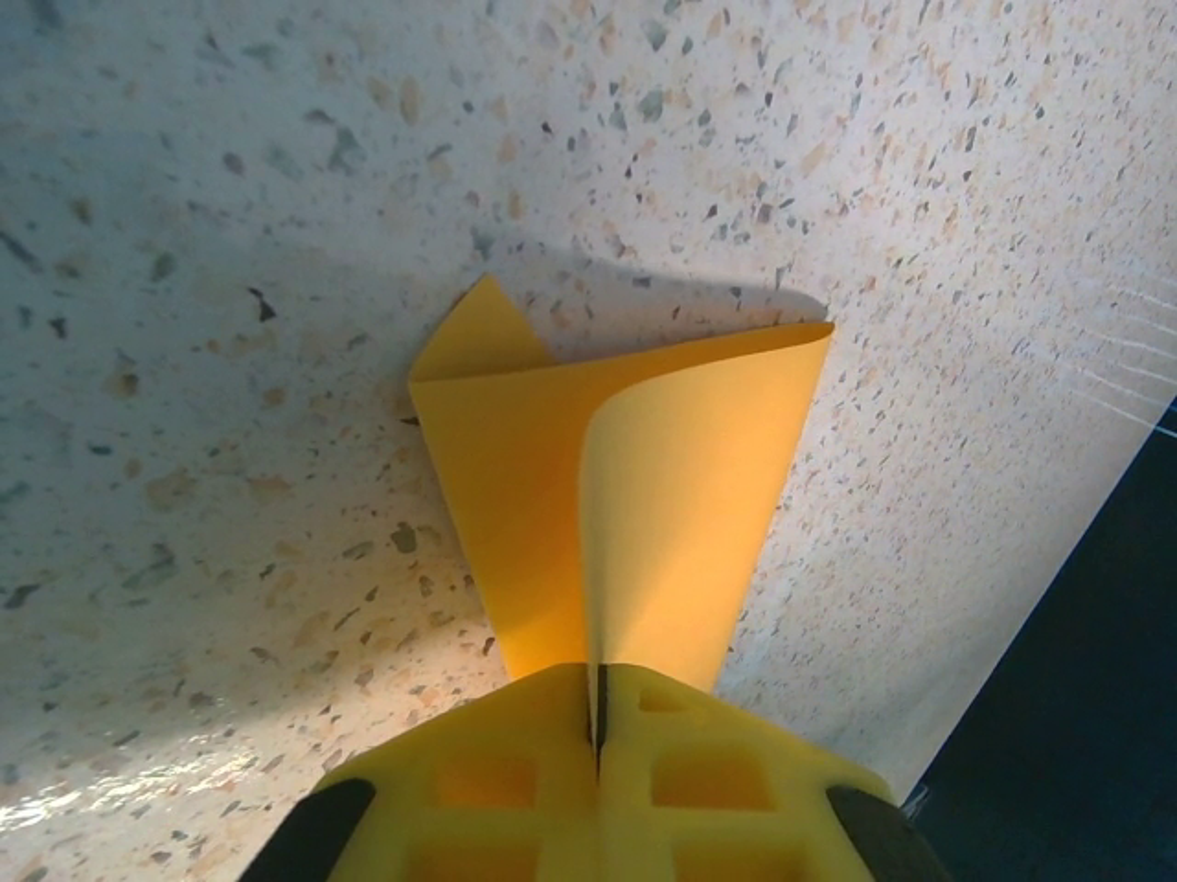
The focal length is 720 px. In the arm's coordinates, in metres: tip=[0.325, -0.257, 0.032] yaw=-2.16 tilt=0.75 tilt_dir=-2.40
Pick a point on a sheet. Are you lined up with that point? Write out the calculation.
Sheet: at (624, 495)
Where the gripper would land if lowered straight down: (510, 615)
Gap right in the picture: about 0.021 m
Gap up in the picture: about 0.013 m
Picture right, in the arm's axes = (cos(yaw), sin(yaw)) = (cos(-2.16), sin(-2.16)) = (-0.556, -0.831)
Picture up, in the arm's axes = (-sin(yaw), cos(yaw)) = (0.831, -0.556)
Move = gap right * picture right + gap up * picture up = 0.021 * (-0.556, -0.831) + 0.013 * (0.831, -0.556) = (-0.001, -0.025) m
Target = tip + move = (0.325, -0.257) + (-0.001, -0.025) = (0.324, -0.282) m
Distance to move = sqrt((-0.001)^2 + (-0.025)^2) = 0.025 m
Lined up (within 0.02 m)? 0.025 >= 0.02, so no
